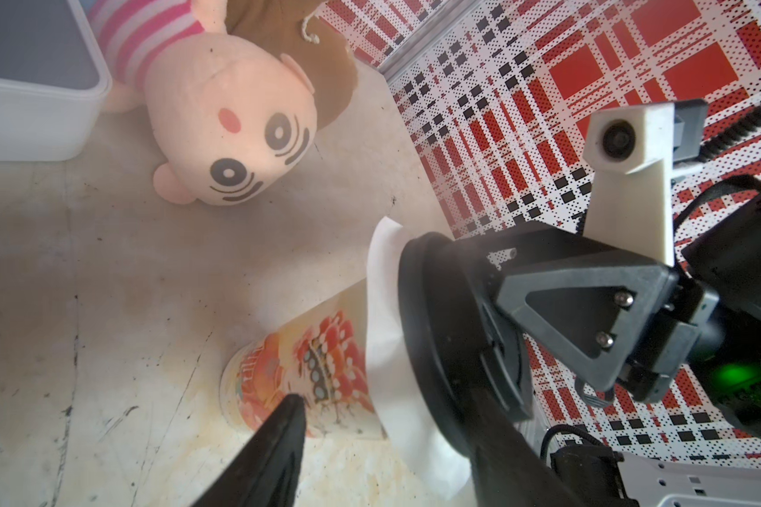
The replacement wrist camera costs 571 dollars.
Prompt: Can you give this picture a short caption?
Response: Robot workspace with plaid cloth

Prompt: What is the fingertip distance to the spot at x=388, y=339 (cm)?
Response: 2.0 centimeters.

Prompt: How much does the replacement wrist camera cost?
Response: It costs 571 dollars.

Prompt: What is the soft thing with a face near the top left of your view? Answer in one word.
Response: Plush

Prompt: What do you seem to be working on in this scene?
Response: Handling a printed cup

